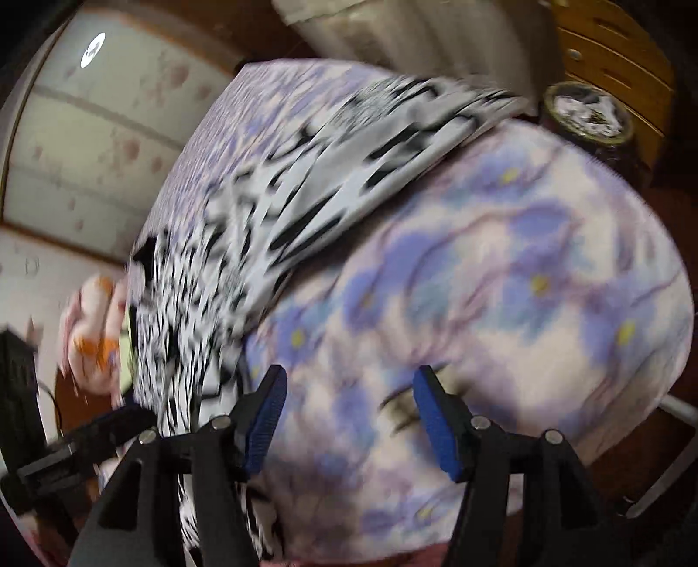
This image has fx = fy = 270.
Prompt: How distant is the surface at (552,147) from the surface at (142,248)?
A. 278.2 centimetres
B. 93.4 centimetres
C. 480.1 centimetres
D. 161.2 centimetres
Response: B

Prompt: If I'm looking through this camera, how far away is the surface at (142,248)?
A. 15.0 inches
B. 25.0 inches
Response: B

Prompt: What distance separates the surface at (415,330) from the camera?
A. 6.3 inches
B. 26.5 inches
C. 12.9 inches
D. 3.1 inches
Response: A

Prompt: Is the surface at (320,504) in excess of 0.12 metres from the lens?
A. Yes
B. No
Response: A

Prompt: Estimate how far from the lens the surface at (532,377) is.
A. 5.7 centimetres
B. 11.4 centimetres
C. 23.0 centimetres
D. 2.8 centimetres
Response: B

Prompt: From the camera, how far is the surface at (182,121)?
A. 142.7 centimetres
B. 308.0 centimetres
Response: A

